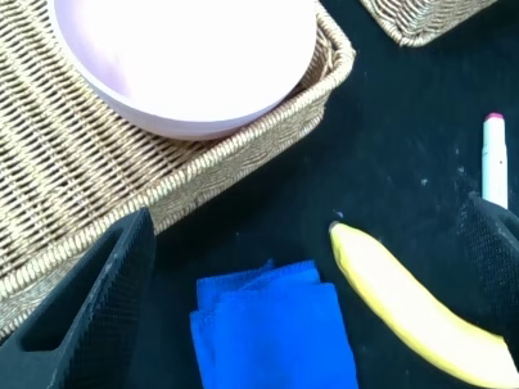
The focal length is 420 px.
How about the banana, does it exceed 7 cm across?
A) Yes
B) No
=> B
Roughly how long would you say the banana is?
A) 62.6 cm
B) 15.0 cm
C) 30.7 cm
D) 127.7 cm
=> B
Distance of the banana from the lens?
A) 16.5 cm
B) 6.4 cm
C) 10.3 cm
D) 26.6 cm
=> D
